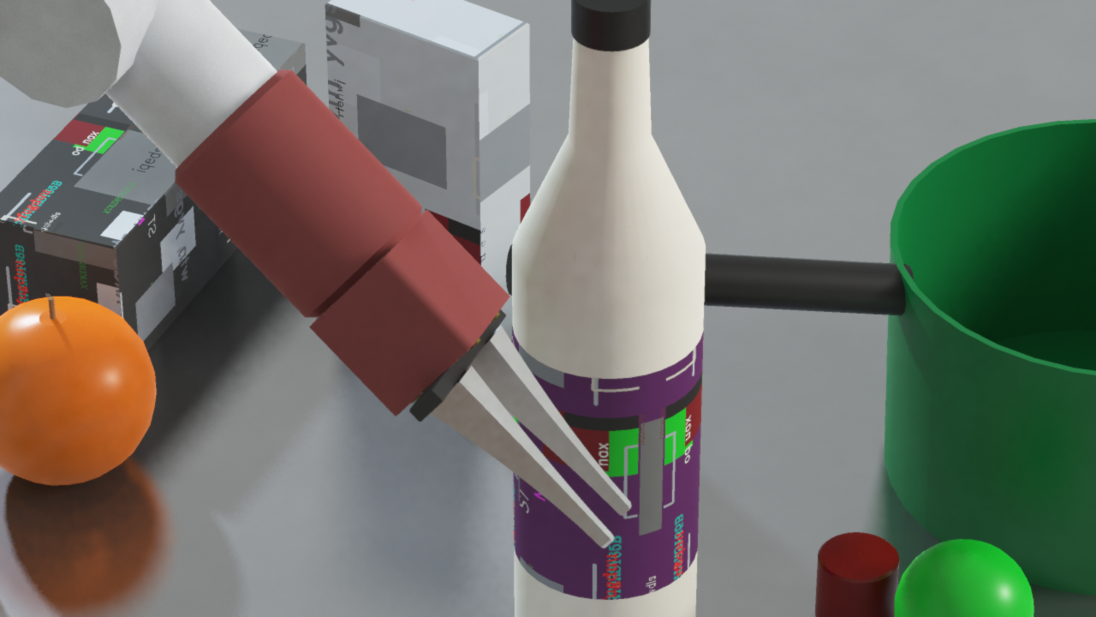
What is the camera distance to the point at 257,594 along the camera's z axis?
162.8 centimetres

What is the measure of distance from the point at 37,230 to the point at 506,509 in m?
0.25

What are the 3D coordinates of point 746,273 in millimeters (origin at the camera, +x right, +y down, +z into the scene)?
(82, -14, 1604)

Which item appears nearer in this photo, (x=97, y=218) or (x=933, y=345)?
(x=933, y=345)

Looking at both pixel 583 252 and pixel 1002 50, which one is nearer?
pixel 583 252

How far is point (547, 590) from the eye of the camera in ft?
5.15

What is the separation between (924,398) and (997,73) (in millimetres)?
390

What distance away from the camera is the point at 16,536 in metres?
1.66

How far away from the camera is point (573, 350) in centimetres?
149.5

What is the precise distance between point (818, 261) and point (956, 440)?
0.10 m

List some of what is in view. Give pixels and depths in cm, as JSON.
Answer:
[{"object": "bottle", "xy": [612, 341], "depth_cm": 148.9}]

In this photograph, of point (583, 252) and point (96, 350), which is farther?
point (96, 350)

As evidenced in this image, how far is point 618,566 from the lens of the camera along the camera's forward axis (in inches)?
61.11

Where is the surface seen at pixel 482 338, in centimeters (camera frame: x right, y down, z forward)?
(-2.4, 1.1, 143.6)

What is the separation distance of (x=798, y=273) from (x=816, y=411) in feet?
0.46

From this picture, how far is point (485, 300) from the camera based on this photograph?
4.661 feet

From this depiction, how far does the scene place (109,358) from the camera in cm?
165.4

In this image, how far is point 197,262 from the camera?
180.4cm
